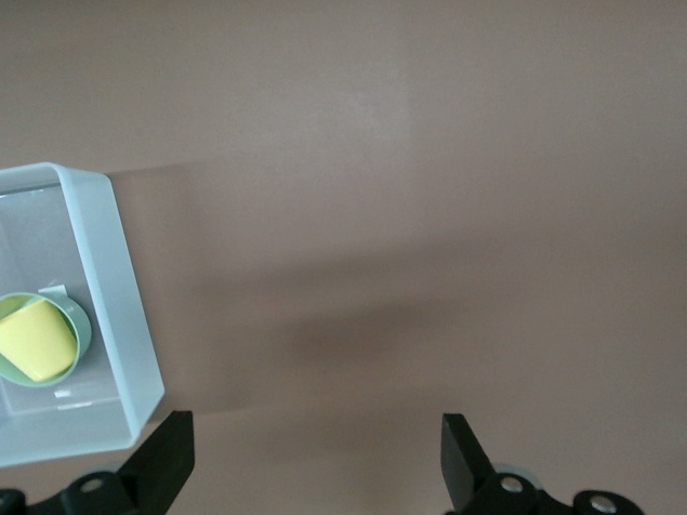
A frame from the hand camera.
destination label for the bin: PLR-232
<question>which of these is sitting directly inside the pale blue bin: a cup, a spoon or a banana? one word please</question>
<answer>cup</answer>
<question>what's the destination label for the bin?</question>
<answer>the bin's destination label is PLR-232.</answer>
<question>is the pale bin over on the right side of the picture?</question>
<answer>no, the bin is on the left side.</answer>
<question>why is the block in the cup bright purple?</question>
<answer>it's yellow, not purple</answer>
<question>Let me know the depth of the point at (x=83, y=327). (Unit: metres) Return JSON.</question>
<answer>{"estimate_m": 0.53}</answer>
<question>Depth to the cup at (x=35, y=342), please. (Unit: metres) Return JSON.</question>
<answer>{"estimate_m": 0.49}</answer>
